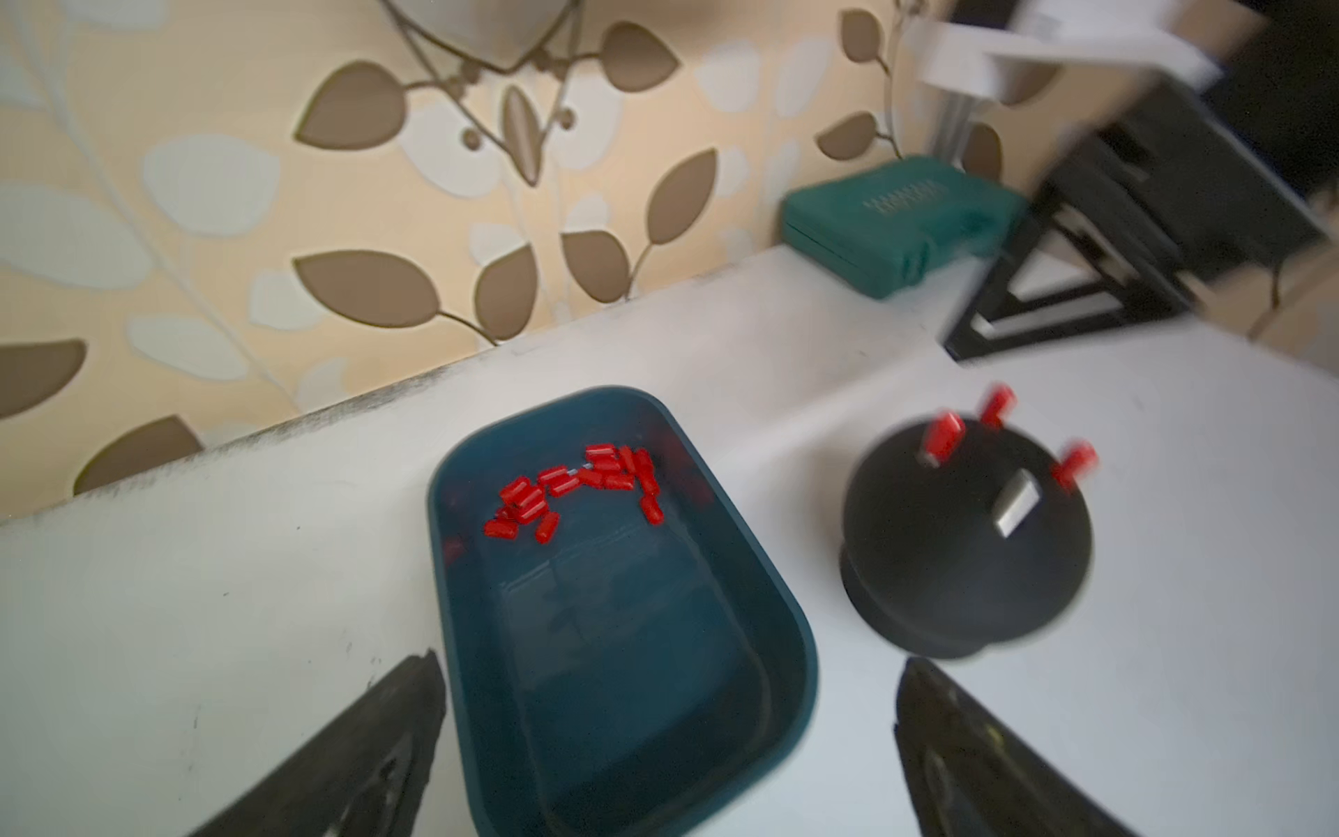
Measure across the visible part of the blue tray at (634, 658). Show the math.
True span ≈ 17.6 cm
Opposite edges: (444, 636), (788, 591)
Apparent span = sqrt((788 - 444)^2 + (636 - 591)^2) = 347 px
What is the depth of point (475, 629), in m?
0.27
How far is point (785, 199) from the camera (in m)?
0.60
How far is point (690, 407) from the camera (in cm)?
42.3
